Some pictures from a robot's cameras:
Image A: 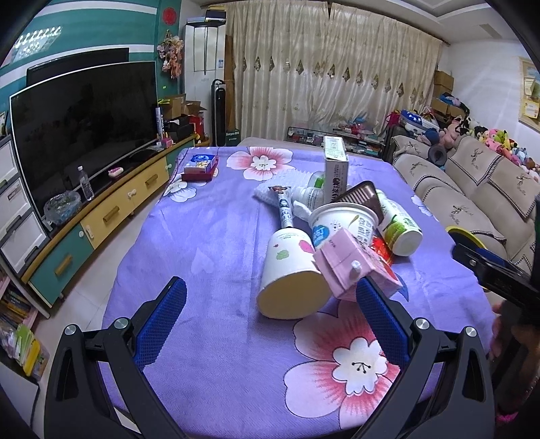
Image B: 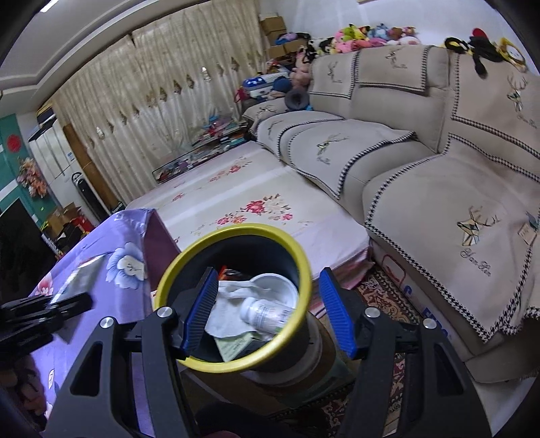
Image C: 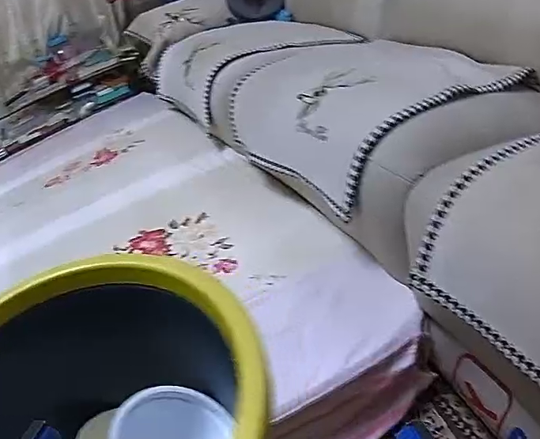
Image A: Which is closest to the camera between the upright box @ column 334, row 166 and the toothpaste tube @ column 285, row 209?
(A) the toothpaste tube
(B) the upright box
(B) the upright box
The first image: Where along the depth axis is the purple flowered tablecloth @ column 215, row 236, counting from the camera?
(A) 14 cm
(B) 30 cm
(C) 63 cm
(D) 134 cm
(B) 30 cm
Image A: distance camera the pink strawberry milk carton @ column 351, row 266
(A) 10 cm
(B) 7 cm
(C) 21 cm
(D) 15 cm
(D) 15 cm
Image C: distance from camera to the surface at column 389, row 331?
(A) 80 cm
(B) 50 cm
(A) 80 cm
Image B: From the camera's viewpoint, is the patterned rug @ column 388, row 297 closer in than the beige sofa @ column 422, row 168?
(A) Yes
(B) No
(B) No
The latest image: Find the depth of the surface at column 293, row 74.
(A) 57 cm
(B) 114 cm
(B) 114 cm
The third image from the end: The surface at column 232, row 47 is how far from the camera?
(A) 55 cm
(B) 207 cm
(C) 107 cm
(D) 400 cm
(B) 207 cm
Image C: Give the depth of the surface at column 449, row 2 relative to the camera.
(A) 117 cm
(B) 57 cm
(A) 117 cm
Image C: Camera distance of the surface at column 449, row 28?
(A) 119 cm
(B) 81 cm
(A) 119 cm
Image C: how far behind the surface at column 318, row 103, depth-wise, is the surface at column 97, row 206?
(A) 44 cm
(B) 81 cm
(A) 44 cm
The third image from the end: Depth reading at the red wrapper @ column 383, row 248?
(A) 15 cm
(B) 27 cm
(B) 27 cm
